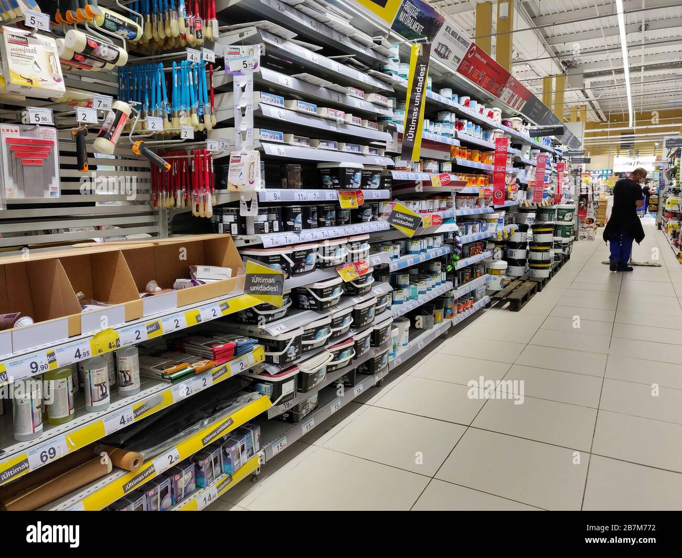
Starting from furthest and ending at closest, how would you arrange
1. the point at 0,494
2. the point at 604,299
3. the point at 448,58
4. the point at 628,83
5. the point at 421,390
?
the point at 628,83
the point at 604,299
the point at 448,58
the point at 421,390
the point at 0,494

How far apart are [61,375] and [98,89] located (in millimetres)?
1353

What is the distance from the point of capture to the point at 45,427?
5.11ft

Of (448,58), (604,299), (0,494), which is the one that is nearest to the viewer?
(0,494)

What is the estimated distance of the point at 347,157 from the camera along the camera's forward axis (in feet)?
10.3

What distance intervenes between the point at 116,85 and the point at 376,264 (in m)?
1.98

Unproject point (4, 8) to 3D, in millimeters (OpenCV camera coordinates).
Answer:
(-1072, -864, 1568)

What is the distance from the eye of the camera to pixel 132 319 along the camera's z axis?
1.77 meters

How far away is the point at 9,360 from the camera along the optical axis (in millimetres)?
1361

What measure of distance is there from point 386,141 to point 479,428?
2.15 metres

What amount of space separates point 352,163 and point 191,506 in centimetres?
210

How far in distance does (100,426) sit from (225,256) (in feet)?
3.47

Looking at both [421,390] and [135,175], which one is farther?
[421,390]

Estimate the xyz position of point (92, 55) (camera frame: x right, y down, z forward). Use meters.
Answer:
(-0.90, -0.81, 1.79)

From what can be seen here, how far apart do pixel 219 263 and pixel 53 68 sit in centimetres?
112

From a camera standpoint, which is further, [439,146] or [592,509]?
[439,146]

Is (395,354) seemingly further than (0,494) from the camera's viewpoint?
Yes

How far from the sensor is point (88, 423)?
1.60 meters

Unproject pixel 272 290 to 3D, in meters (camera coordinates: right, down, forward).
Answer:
(-0.33, 0.05, 2.32)

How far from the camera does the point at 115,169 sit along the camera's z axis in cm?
231

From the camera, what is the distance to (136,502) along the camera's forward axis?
6.08 feet

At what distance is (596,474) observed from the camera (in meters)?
2.55

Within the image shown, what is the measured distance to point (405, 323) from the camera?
4.15 m
